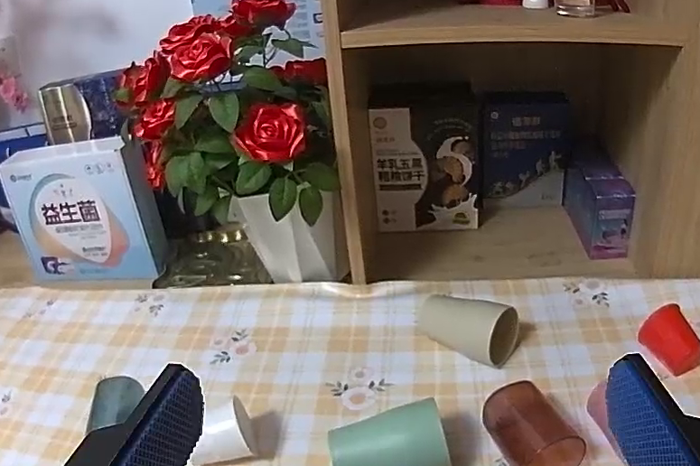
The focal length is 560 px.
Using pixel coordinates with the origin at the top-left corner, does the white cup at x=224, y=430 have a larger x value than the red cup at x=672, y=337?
no
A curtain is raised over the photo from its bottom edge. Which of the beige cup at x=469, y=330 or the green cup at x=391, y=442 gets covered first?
the green cup
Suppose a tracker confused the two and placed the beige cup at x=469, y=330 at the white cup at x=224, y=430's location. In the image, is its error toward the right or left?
left
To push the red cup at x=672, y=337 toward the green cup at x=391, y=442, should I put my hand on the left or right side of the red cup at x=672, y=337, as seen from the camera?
right
